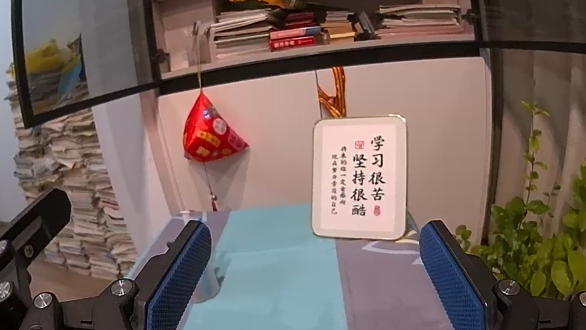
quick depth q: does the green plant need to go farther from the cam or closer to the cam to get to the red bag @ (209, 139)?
farther
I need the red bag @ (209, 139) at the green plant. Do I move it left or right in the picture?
right
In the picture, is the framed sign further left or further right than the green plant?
left
